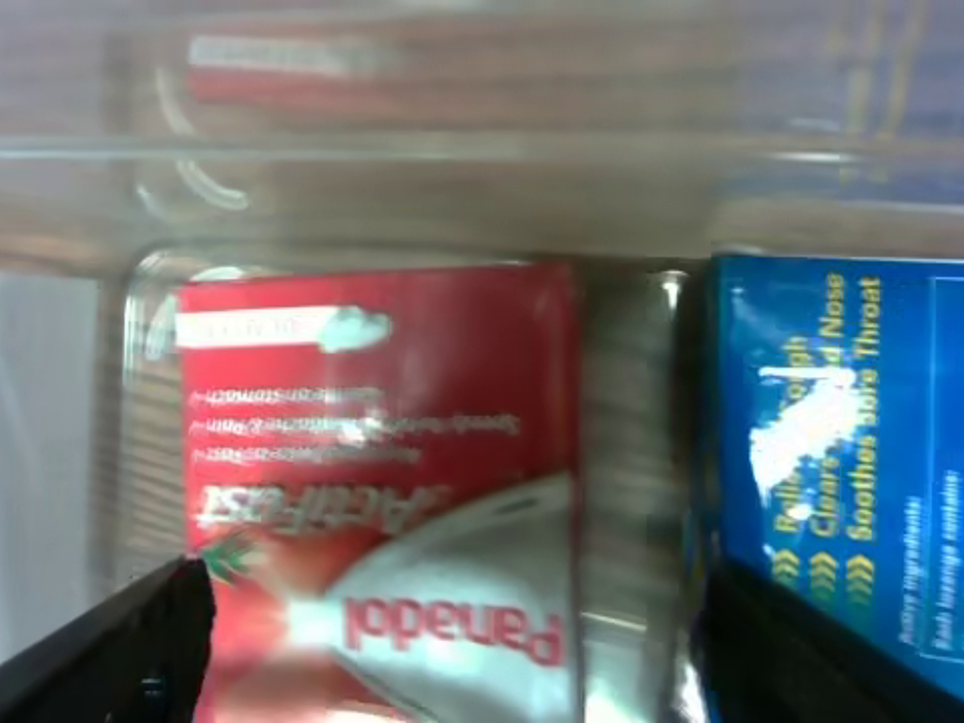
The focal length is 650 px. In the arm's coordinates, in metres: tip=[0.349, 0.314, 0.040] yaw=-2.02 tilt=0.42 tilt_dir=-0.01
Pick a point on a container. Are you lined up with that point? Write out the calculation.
Container: pixel (412, 163)
Where the gripper would land: (490, 505)
Offset right in the image ≈ -0.019 m
Offset up in the image ≈ 0.075 m
Image right, in the arm's axes = (cos(yaw), sin(yaw)) = (cos(-2.02), sin(-2.02)) = (-0.434, -0.901)
Image up, in the arm's axes = (-sin(yaw), cos(yaw)) = (0.901, -0.434)
Move = offset right × image right + offset up × image up = -0.019 × (-0.434, -0.901) + 0.075 × (0.901, -0.434) = (0.076, -0.015) m
Target = tip + move = (0.349, 0.314) + (0.076, -0.015) = (0.425, 0.299) m
Length of the move = √(0.076² + (-0.015)²) = 0.077 m
Lined up (within 0.02 m)? 0.077 ≥ 0.02, so no
